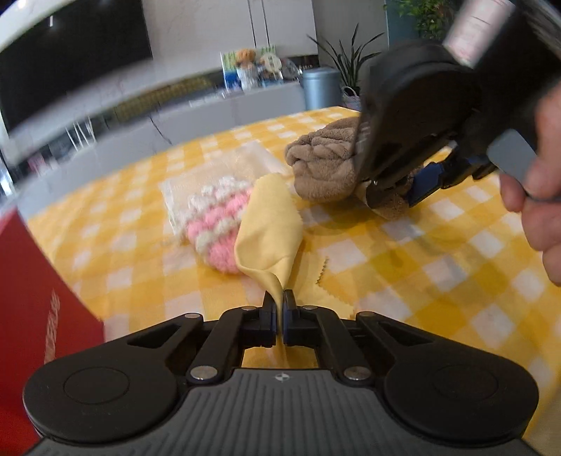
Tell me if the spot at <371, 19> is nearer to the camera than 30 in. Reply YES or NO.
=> NO
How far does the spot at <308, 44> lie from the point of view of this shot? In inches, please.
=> approx. 61.4 in
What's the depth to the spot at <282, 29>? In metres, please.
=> approx. 1.428 m
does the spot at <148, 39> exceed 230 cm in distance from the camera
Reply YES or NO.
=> NO
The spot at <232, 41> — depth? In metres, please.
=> approx. 1.373 m
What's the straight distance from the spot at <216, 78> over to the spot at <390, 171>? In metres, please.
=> approx. 1.775 m
